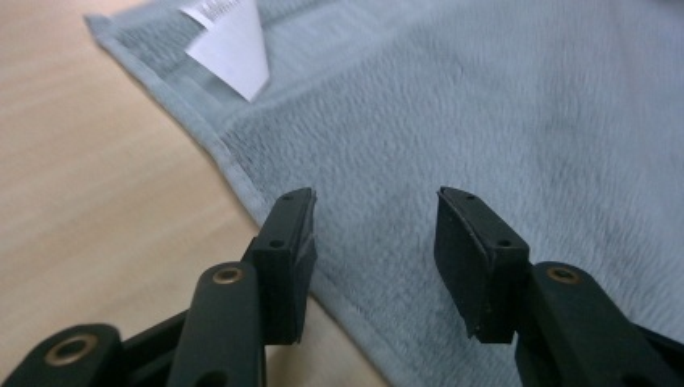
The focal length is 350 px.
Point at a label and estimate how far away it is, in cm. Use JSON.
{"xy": [229, 41], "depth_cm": 16.8}
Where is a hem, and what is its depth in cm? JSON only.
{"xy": [233, 173], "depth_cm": 13.3}
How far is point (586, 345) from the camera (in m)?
0.05
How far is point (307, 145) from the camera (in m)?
0.13
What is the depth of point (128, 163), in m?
0.13
